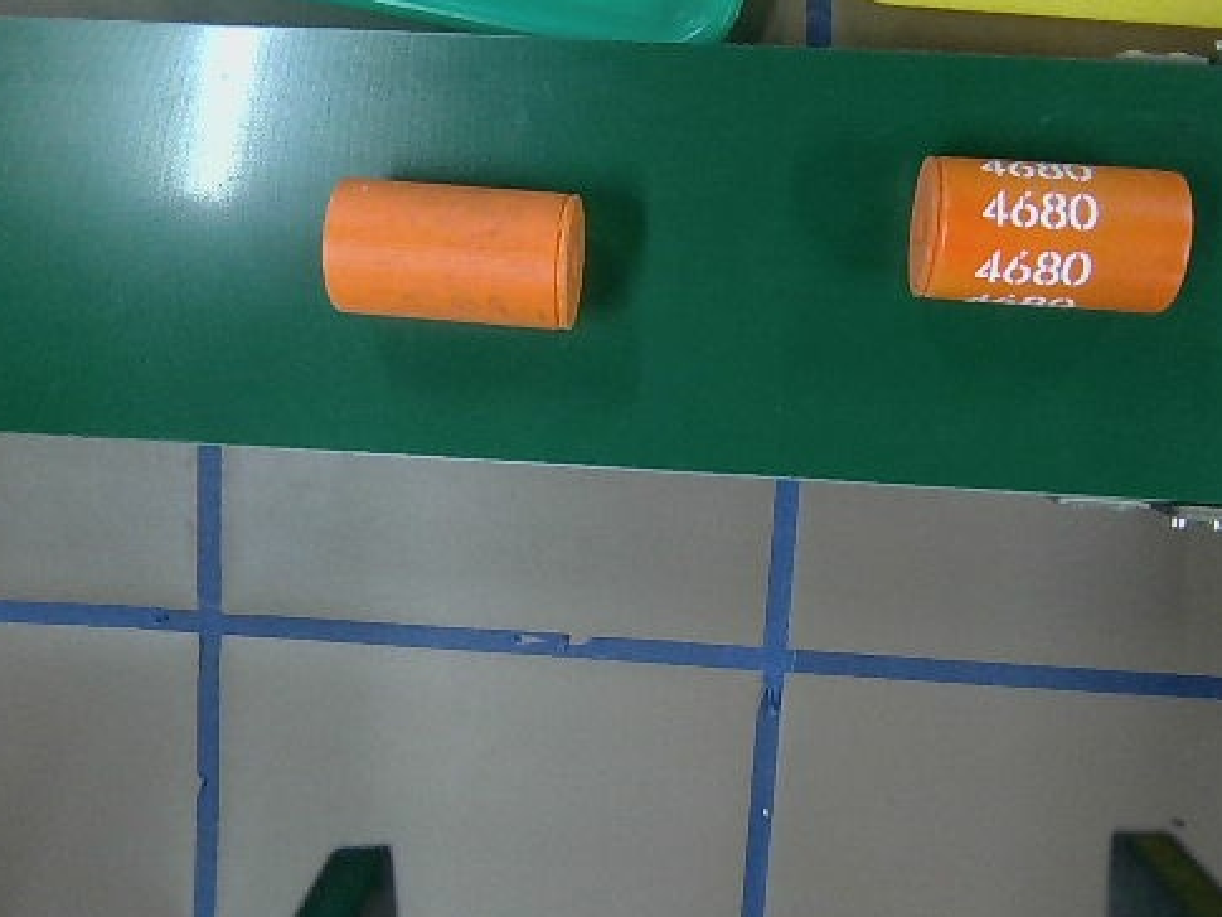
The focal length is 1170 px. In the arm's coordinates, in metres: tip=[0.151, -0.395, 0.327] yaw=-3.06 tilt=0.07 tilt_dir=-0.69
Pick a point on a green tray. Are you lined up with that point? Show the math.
Green tray: pixel (94, 197)
Where the gripper would land: (731, 532)
Gap right in the picture ≈ -0.224 m
Gap up in the picture ≈ 0.136 m
Picture right, in the arm's axes = (cos(yaw), sin(yaw)) = (cos(-3.06), sin(-3.06)) = (-0.997, -0.082)
Picture up, in the arm's axes = (-sin(yaw), cos(yaw)) = (0.082, -0.997)
Move = gap right × picture right + gap up × picture up = -0.224 × (-0.997, -0.082) + 0.136 × (0.082, -0.997) = (0.234, -0.117) m
Target = tip + move = (0.151, -0.395) + (0.234, -0.117) = (0.385, -0.512) m
Distance to move = √(0.234² + (-0.117)²) = 0.262 m
Lined up (within 0.02 m)? 0.262 ≥ 0.02, so no
